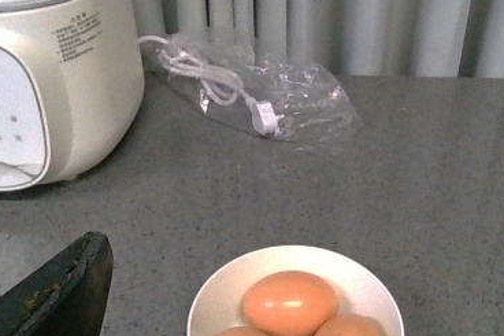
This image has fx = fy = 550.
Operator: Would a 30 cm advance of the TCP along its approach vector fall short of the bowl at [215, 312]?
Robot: no
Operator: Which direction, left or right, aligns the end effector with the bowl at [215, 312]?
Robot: left
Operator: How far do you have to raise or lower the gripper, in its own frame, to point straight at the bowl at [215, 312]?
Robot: down: 18.2 cm
